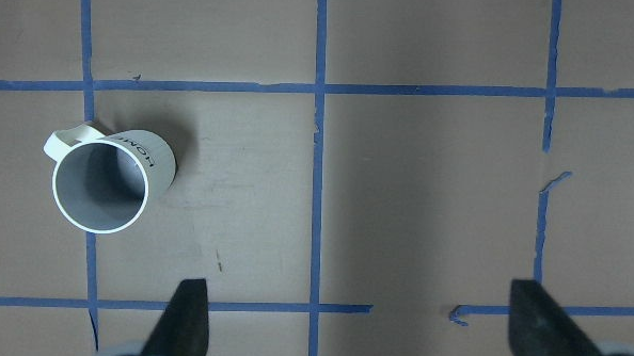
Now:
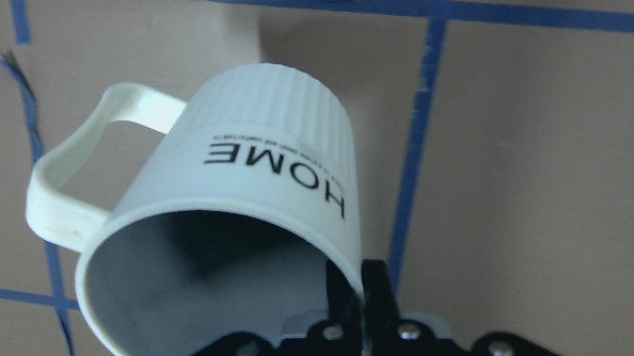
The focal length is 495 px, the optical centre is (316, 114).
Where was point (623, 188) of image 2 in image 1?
[430, 179]
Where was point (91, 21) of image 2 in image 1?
[131, 105]
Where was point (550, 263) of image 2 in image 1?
[401, 231]
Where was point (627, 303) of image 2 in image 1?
[450, 254]
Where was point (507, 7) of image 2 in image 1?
[352, 85]
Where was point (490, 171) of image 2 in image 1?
[358, 175]
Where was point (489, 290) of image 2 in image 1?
[370, 255]
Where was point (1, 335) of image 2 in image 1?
[36, 340]
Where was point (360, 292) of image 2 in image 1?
on the gripper
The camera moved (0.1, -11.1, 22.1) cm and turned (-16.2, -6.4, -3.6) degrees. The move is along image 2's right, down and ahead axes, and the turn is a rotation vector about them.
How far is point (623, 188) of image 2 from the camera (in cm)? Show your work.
Same point in image 1: (430, 179)
Lens distortion: small
Corrected for the turn = (430, 179) rotated by (16.2, 6.4, 3.6) degrees = (490, 47)
Parallax in y = 47 - 188 = -141 px
Pixels from centre = 47 - 114 = -67 px
Depth = (focal length * move down - pixels from centre * move ahead) / parallax = (495 * (-11.1) - (-67) * 22.1) / (-141) = (-5494.5 - (-1480.7)) / (-141) = -4013.8 / (-141) = 28.5 cm
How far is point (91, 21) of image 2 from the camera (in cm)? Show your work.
Same point in image 1: (131, 105)
Lens distortion: small
Corrected for the turn = (131, 105) rotated by (16.2, 6.4, 3.6) degrees = (190, -47)
Parallax in x = 190 - 91 = 99 px
Pixels from centre = 190 - 316 = -126 px
Depth = (focal length * move right - pixels from centre * move ahead) / parallax = (495 * 0.1 - (-126) * 22.1) / 99 = (49.5 - (-2784.6)) / 99 = 2834.1 / 99 = 28.6 cm
